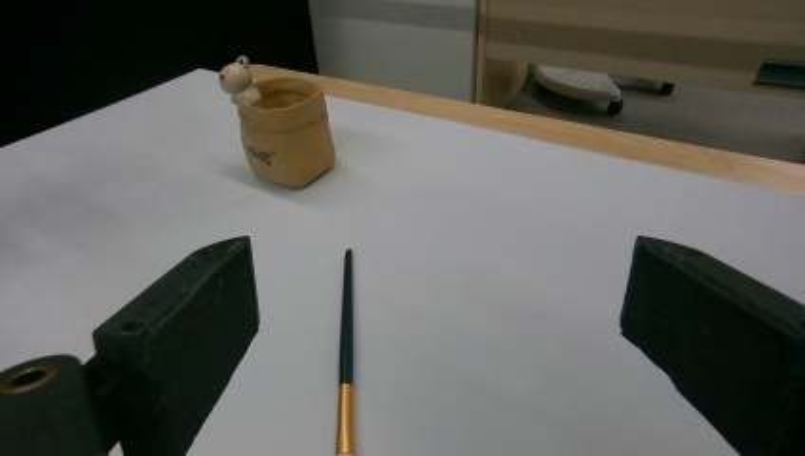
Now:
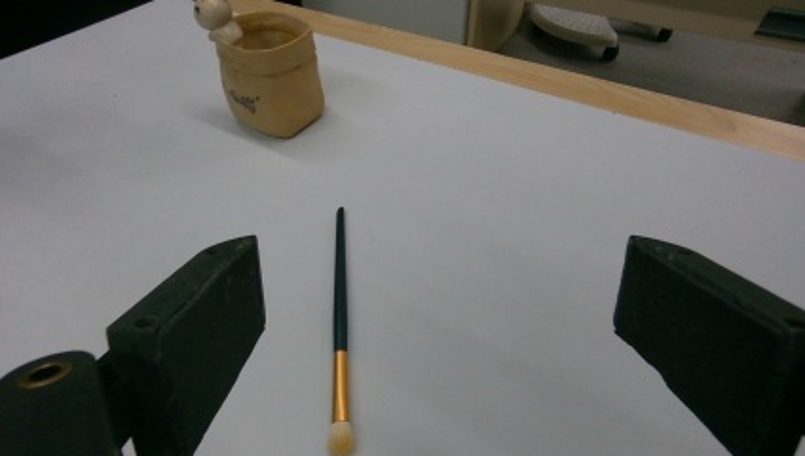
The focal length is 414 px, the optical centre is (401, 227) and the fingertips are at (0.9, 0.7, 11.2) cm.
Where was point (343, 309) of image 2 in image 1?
[349, 342]
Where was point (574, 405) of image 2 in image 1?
[581, 440]
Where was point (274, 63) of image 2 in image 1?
[288, 120]
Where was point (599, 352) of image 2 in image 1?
[605, 386]
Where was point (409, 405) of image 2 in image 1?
[413, 440]
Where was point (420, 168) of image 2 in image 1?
[426, 212]
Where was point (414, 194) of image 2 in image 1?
[421, 236]
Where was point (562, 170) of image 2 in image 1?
[564, 210]
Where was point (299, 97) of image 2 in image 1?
[311, 151]
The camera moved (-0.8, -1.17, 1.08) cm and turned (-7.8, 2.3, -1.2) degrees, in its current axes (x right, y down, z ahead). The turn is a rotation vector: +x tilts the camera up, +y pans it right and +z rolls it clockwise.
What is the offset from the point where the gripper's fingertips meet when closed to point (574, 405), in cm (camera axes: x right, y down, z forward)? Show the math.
In image 1: (581, 440)
Lens distortion: small
Corrected for the turn = (581, 440) rotated by (7.8, -2.3, 1.2) degrees = (548, 374)
Parallax in y = 374 - 405 = -31 px
Pixels from centre = 374 - 227 = 147 px
Depth = (focal length * move down - pixels from centre * move ahead) / parallax = (414 * (-1.17) - 147 * 1.08) / (-31) = (-484.38 - 158.76) / (-31) = -643.14 / (-31) = 20.7 cm
Right of the camera = (x - centre x) * depth / focal length = (574 - 401) * 20.7 / 414 = 8.7 cm
Down from the camera = (y - centre y) * depth / focal length = (405 - 227) * 20.7 / 414 = 8.9 cm
From the fingertips = (right, down, depth) - fingertips = (8.7, 8.9, 20.7) - (0.9, 0.7, 11.2) = (7.8, 8.2, 9.5) cm
Between the fingers? no
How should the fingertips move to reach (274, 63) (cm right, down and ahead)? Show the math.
In image 1: (288, 120)
Lens distortion: small
Corrected for the turn = (288, 120) rotated by (7.8, -2.3, 1.2) degrees = (267, 53)
Parallax in y = 53 - 63 = -10 px
Pixels from centre = 53 - 227 = -174 px
Depth = (focal length * move down - pixels from centre * move ahead) / parallax = (414 * (-1.17) - (-174) * 1.08) / (-10) = (-484.38 - (-187.92)) / (-10) = -296.46 / (-10) = 29.6 cm
Right of the camera = (x - centre x) * depth / focal length = (274 - 401) * 29.6 / 414 = -9.1 cm
Down from the camera = (y - centre y) * depth / focal length = (63 - 227) * 29.6 / 414 = -11.7 cm
From the fingertips = (right, down, depth) - fingertips = (-9.1, -11.7, 29.6) - (0.9, 0.7, 11.2) = (-10.0, -12.4, 18.4) cm
Between the fingers? no
